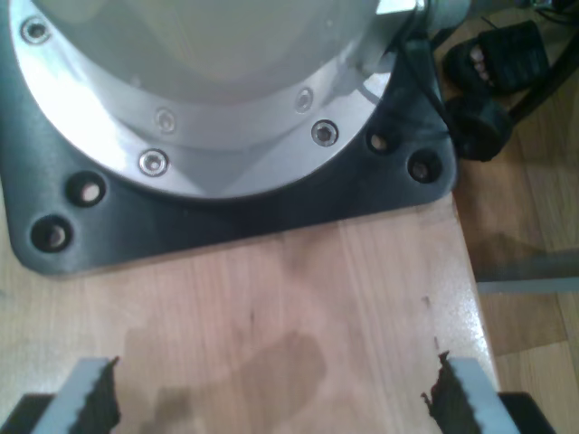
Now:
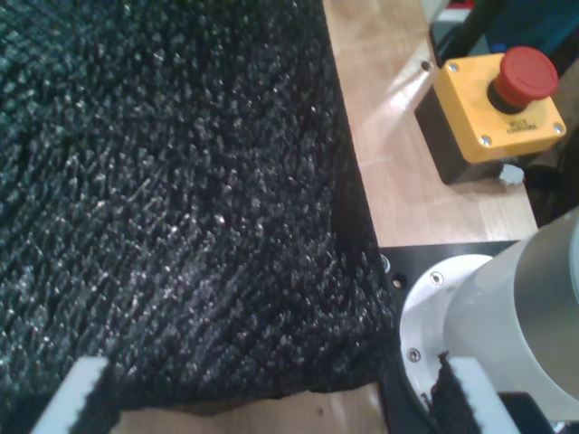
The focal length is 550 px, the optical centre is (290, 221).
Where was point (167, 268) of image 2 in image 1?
out of view
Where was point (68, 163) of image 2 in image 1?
out of view
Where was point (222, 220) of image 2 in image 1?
out of view
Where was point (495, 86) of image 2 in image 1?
out of view
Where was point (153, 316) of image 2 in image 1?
out of view
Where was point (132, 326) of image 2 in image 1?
out of view
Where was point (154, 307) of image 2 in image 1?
out of view
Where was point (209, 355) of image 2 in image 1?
out of view
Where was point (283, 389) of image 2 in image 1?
out of view
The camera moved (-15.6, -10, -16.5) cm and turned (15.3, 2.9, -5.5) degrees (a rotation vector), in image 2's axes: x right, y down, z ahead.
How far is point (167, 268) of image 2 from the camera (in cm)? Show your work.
Same point in image 1: out of view, so can't triangulate
Depth by eye ≈ 25.0 cm
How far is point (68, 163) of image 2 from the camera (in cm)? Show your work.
Same point in image 1: out of view, so can't triangulate
Depth by eye ≈ 26.5 cm
